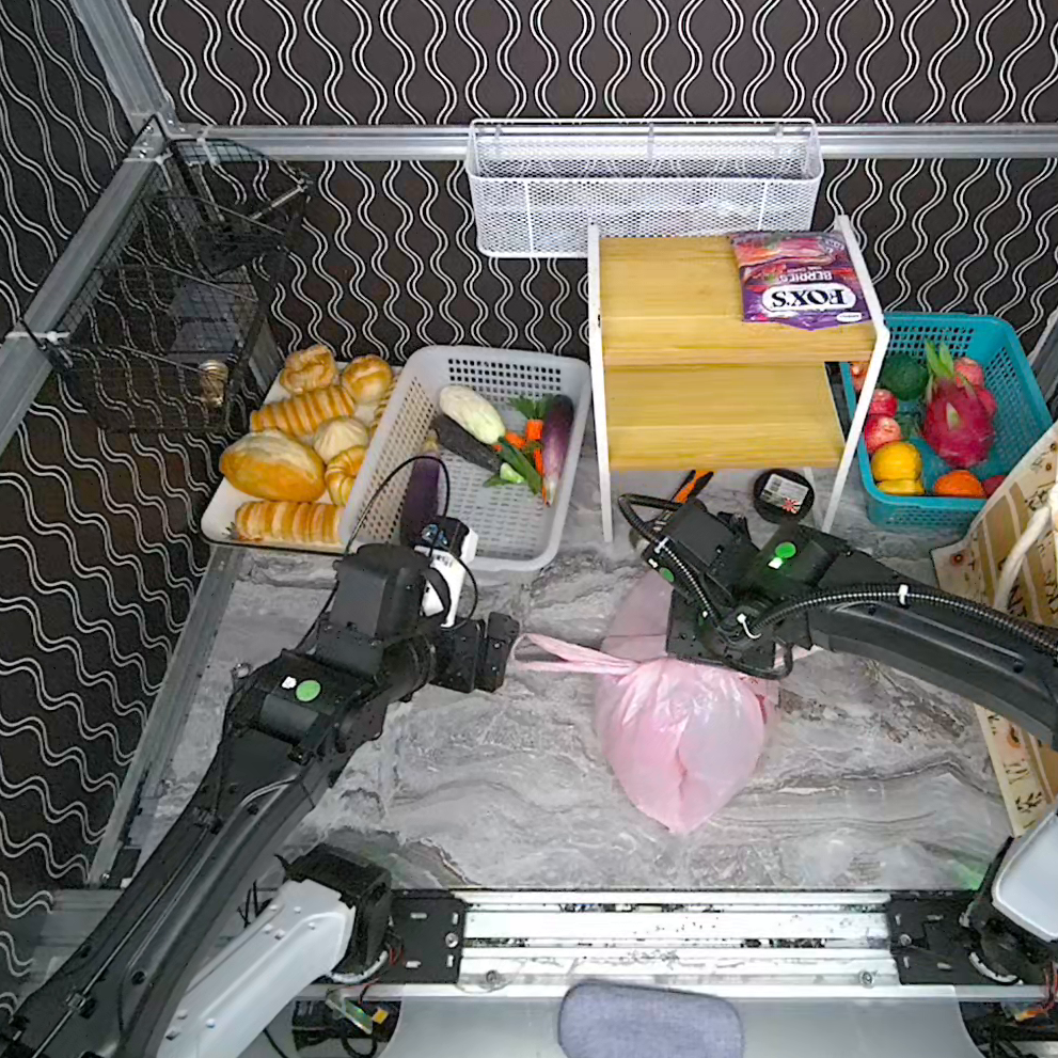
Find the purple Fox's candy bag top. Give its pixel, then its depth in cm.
(808, 282), 81.7 cm
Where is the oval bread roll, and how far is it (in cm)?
(263, 464), 105.6 cm
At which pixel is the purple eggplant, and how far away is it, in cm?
(557, 430), 107.7 cm
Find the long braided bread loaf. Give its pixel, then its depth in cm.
(285, 523), 103.2 cm
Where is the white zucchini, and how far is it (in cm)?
(470, 410), 109.3 cm
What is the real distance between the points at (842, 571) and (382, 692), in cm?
33.9
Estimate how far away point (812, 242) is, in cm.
85.5
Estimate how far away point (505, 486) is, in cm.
109.1
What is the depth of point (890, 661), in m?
0.534
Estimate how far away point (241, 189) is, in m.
1.021
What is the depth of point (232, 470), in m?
1.059
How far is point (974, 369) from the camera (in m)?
1.170
